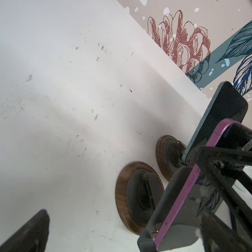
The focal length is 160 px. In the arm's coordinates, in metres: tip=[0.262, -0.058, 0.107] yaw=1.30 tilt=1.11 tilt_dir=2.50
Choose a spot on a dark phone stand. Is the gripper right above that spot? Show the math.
Dark phone stand: pixel (138, 195)
Spot straight below the gripper: (65, 220)
Offset right in the picture ≈ 0.095 m
Offset up in the picture ≈ 0.027 m
Picture right, in the arm's axes = (cos(yaw), sin(yaw)) = (cos(1.30), sin(1.30)) = (0.267, 0.964)
Picture up, in the arm's axes = (-sin(yaw), cos(yaw)) = (-0.964, 0.267)
Move = offset right * picture right + offset up * picture up = 0.095 * (0.267, 0.964) + 0.027 * (-0.964, 0.267) = (-0.001, 0.099) m
New position = tip + move = (0.262, -0.058) + (-0.001, 0.099) = (0.261, 0.041) m
Distance to move = sqrt((-0.001)^2 + 0.099^2) = 0.099 m
Lined up (within 0.02 m)? 0.099 >= 0.02, so no
